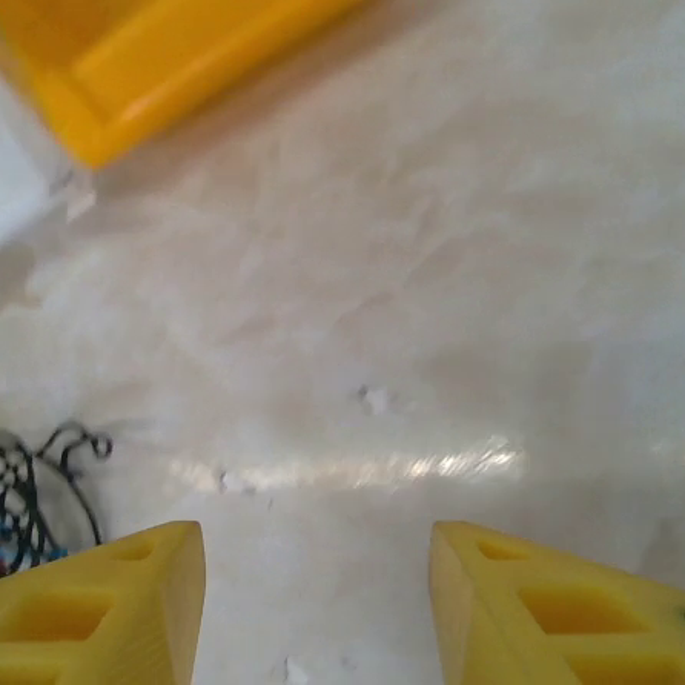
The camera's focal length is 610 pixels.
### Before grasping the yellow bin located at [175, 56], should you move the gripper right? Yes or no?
no

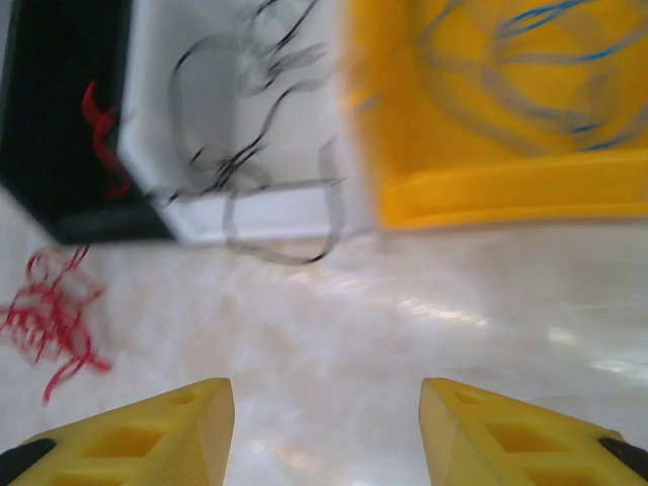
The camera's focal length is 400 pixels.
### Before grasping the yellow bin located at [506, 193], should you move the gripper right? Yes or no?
yes

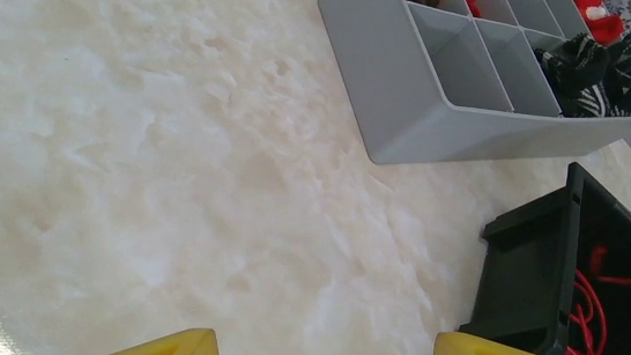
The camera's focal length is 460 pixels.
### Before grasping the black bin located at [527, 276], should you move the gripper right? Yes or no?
yes

